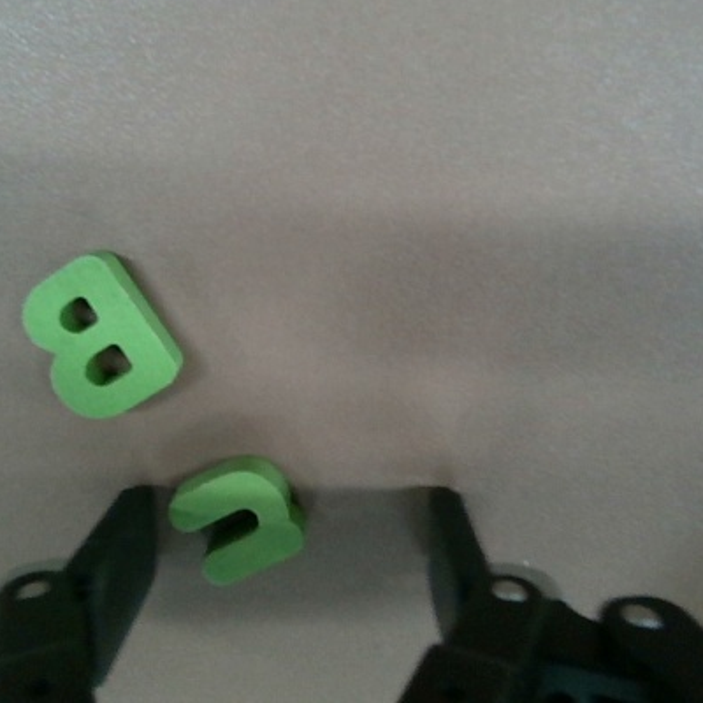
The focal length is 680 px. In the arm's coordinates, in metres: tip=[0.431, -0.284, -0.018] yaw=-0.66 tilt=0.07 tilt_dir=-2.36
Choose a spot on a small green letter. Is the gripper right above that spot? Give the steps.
Small green letter: pixel (86, 315)
Spot straight below the gripper: (289, 546)
Gap right in the picture ≈ -0.040 m
Gap up in the picture ≈ 0.060 m
Picture right, in the arm's axes = (cos(yaw), sin(yaw)) = (cos(-0.66), sin(-0.66)) = (0.790, -0.613)
Picture up, in the arm's axes = (-sin(yaw), cos(yaw)) = (0.613, 0.790)
Move = gap right × picture right + gap up × picture up = -0.040 × (0.790, -0.613) + 0.060 × (0.613, 0.790) = (0.005, 0.072) m
New position = tip + move = (0.431, -0.284) + (0.005, 0.072) = (0.436, -0.212) m
Distance to move = √(0.005² + 0.072²) = 0.072 m
Lined up (within 0.02 m)? 0.072 ≥ 0.02, so no
